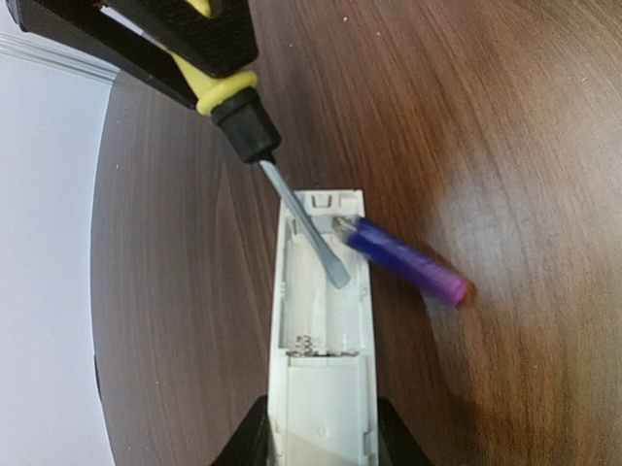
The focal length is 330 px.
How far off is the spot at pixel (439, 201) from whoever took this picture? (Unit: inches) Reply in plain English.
From the viewpoint of this photo, the spot at pixel (439, 201) is 4.6 inches away.

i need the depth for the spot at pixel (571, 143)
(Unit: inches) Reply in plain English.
The camera depth at the spot at pixel (571, 143) is 3.4 inches.

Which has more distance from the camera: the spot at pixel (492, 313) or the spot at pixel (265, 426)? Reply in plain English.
Between the spot at pixel (265, 426) and the spot at pixel (492, 313), the one lying at greater depth is the spot at pixel (492, 313).

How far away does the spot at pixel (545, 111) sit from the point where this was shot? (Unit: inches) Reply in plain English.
The depth of the spot at pixel (545, 111) is 3.6 inches.

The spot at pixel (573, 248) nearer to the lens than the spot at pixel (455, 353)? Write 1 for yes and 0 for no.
1

